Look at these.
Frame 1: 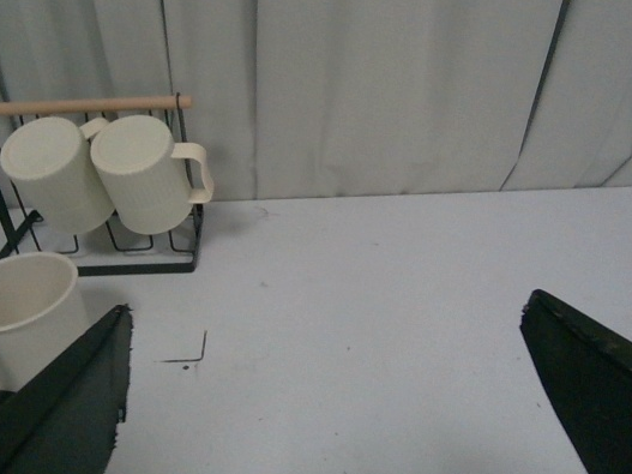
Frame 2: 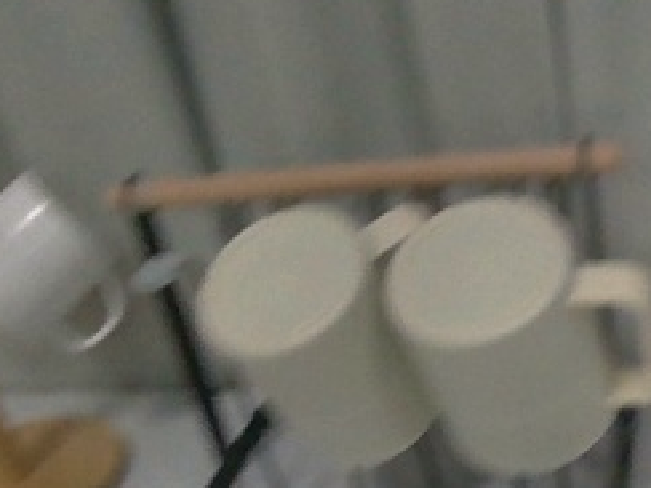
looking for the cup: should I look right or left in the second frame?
right
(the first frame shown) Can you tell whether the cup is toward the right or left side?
left
